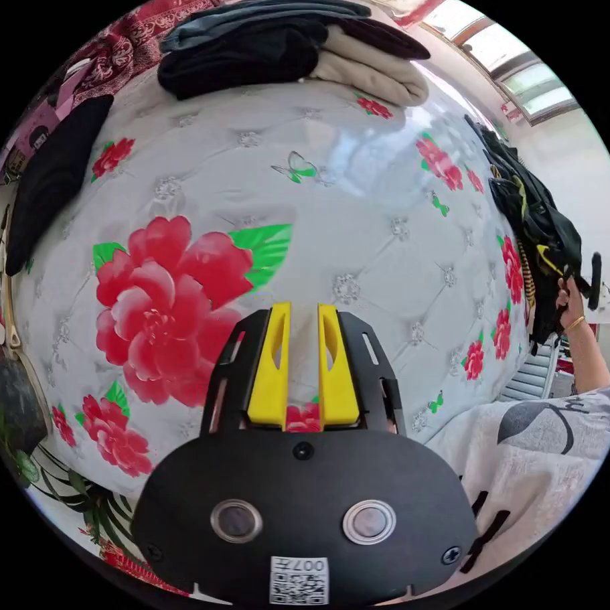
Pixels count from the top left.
> need distance the surface at (x=414, y=167) to the surface at (x=328, y=222)
In inches, please.
7.8
> How far back from the lens is the surface at (x=200, y=320) in inches?
5.7
> Estimate how far from the lens the surface at (x=414, y=167) is. In inches, please.
8.4
> Say whether the surface at (x=393, y=318) sits closer to the lens than the surface at (x=235, y=180) does. Reply YES or NO.
NO
> What distance is the surface at (x=328, y=222) from the camera at in inches?
6.9
> How far off is the surface at (x=208, y=272) from whoever took this picture in inches?
5.8
> How far does the camera sit from the surface at (x=286, y=250) in inches?
6.5
